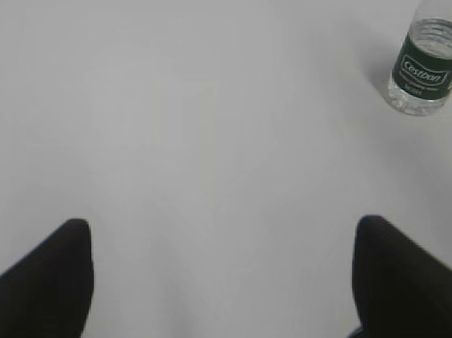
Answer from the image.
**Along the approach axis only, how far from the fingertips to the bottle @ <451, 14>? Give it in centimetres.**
31.0 centimetres

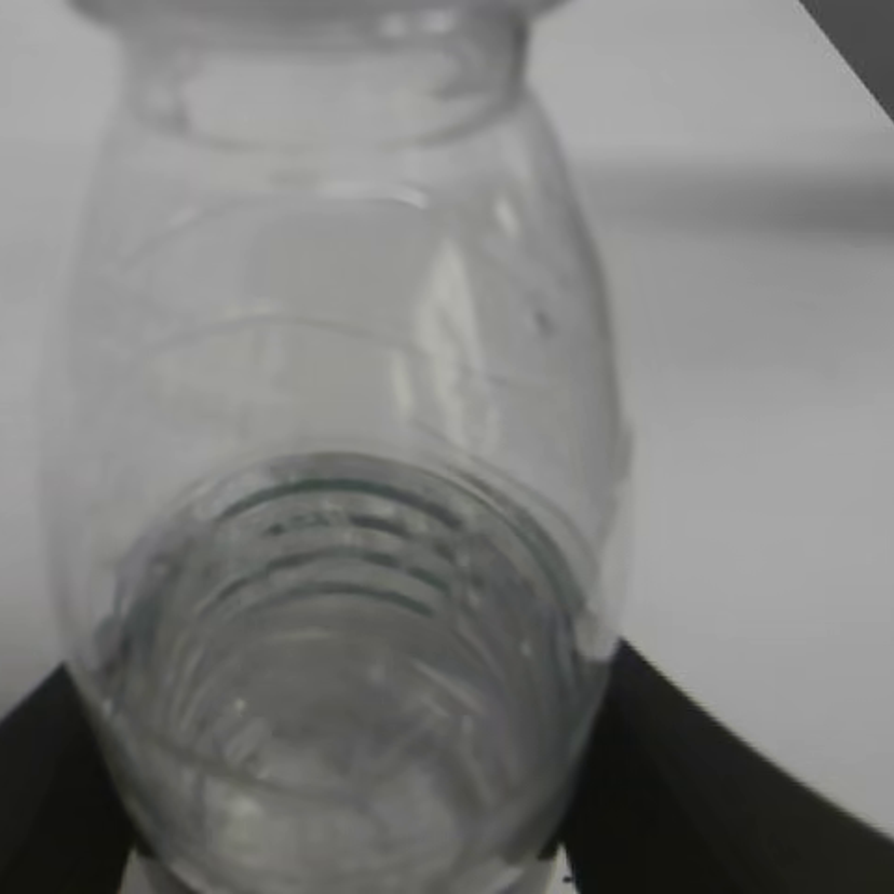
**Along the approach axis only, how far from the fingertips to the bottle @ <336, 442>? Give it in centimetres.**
12.5 centimetres

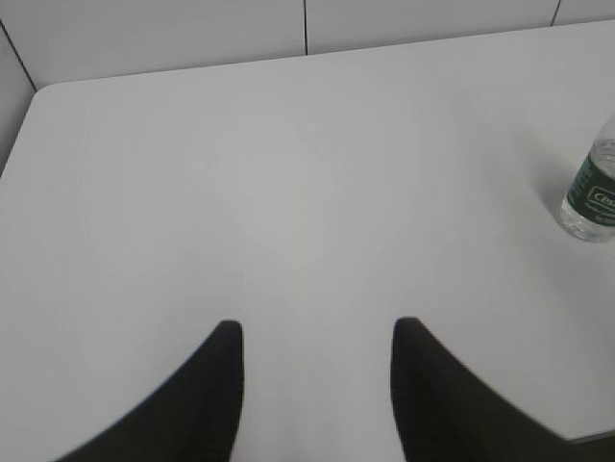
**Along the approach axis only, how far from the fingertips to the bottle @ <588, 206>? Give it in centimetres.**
30.1 centimetres

